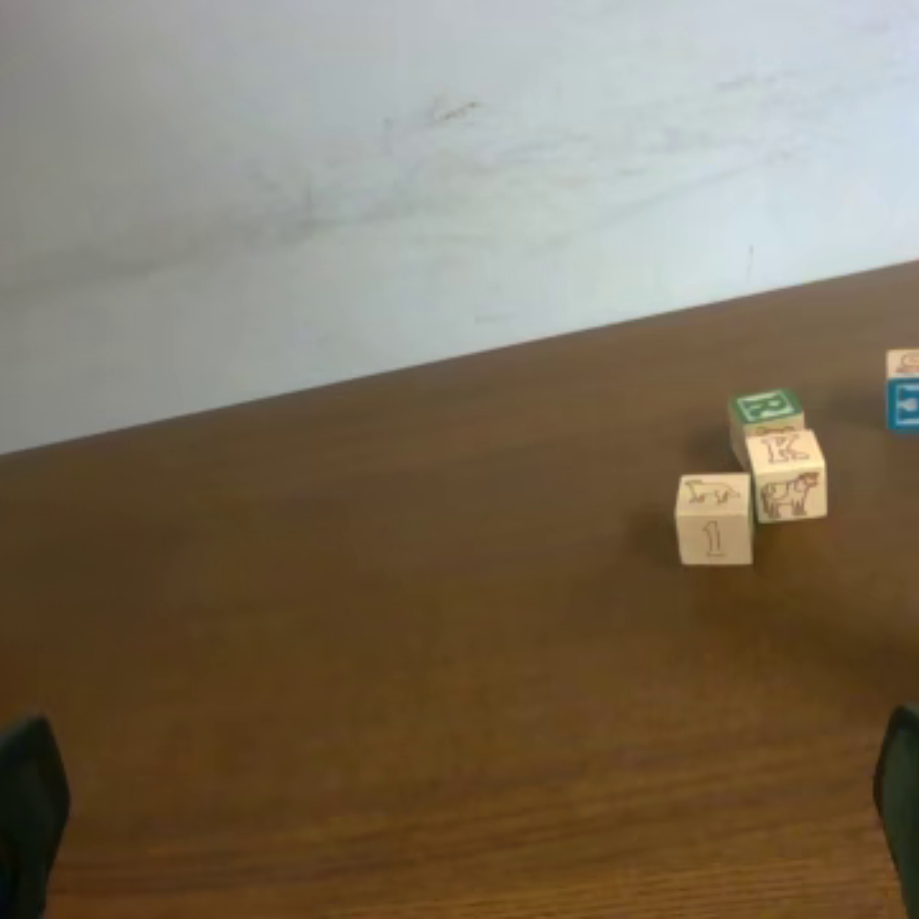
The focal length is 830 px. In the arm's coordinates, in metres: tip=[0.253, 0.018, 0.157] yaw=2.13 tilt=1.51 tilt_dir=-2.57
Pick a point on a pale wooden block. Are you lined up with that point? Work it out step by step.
Pale wooden block: at (716, 496)
Spot straight below the gripper: below the image
Offset right in the image ≈ 0.074 m
Offset up in the image ≈ 0.237 m
Image right, in the arm's axes = (cos(yaw), sin(yaw)) = (cos(2.13), sin(2.13)) = (-0.531, 0.848)
Image up, in the arm's axes = (-sin(yaw), cos(yaw)) = (-0.848, -0.531)
Move = offset right * image right + offset up * image up = 0.074 * (-0.531, 0.848) + 0.237 * (-0.848, -0.531) = (-0.240, -0.063) m
Goal = tip + move = (0.253, 0.018) + (-0.240, -0.063) = (0.013, -0.045) m
Distance to move = sqrt((-0.240)^2 + (-0.063)^2) = 0.248 m
Lined up (within 0.02 m)? 0.248 >= 0.02, so no
